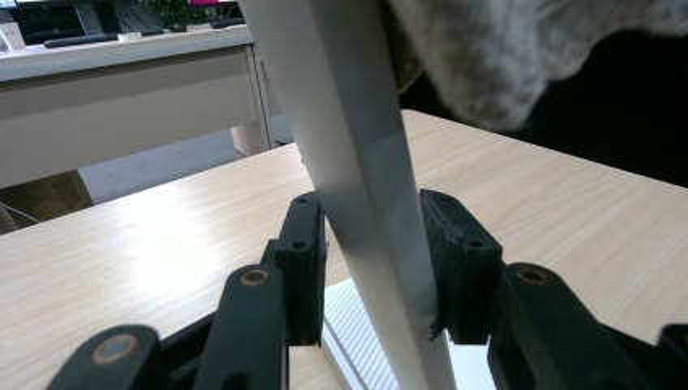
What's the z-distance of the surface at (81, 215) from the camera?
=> 0.429 m
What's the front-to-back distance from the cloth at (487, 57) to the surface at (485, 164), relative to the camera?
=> 0.407 m
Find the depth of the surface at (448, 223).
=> 0.085 m
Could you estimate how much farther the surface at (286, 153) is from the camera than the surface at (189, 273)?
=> 0.224 m
